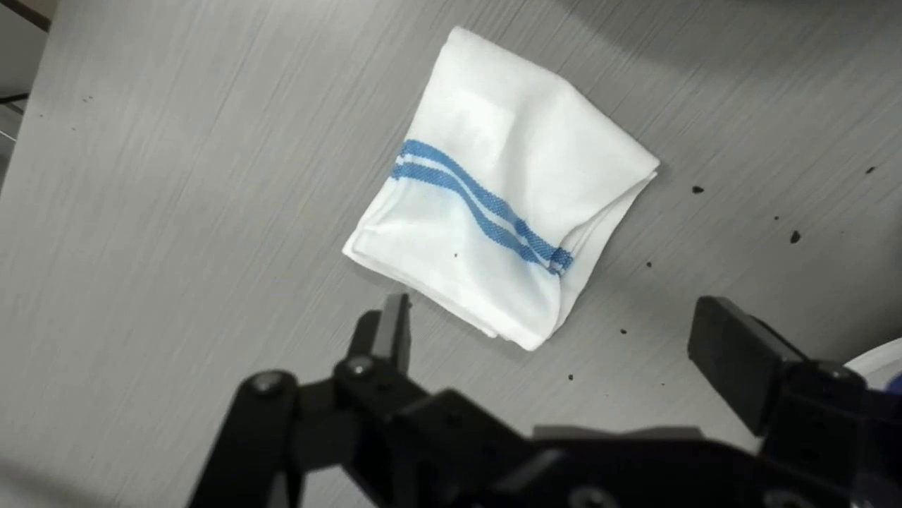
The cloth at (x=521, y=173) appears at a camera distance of 33.5 cm.
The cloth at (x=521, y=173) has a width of 15.1 cm.
